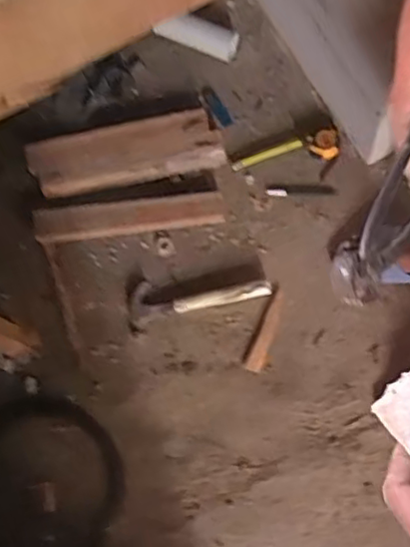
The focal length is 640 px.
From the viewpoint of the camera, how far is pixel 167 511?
123.2 cm

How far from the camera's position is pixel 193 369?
1.307 metres

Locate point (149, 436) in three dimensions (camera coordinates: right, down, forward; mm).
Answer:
(-111, 329, 1286)

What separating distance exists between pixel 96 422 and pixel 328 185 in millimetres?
694

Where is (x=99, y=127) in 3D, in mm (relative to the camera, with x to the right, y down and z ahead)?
(-222, -308, 1439)

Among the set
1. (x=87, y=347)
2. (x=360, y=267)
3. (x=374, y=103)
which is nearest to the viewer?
(x=360, y=267)

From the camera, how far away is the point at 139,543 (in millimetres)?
1222

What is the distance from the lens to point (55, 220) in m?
1.364

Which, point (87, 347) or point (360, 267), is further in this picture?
point (87, 347)

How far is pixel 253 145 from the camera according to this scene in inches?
56.10

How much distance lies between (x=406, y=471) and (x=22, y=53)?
18.29 inches

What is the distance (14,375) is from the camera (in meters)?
1.366

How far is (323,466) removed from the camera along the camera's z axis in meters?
1.220

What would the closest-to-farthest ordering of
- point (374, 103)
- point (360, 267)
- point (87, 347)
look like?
point (360, 267) → point (374, 103) → point (87, 347)

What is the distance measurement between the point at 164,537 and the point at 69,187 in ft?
2.439

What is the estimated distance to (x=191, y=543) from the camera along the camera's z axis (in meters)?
1.206

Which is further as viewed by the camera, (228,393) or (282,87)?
(282,87)

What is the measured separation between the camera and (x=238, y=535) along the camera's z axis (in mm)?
1199

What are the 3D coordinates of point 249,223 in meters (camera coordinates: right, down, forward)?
(0.097, -0.104, 1.377)

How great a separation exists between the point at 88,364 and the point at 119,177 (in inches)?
15.72

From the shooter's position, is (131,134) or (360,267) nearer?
(360,267)

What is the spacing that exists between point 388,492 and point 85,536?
1.016m

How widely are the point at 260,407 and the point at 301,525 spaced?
240 mm
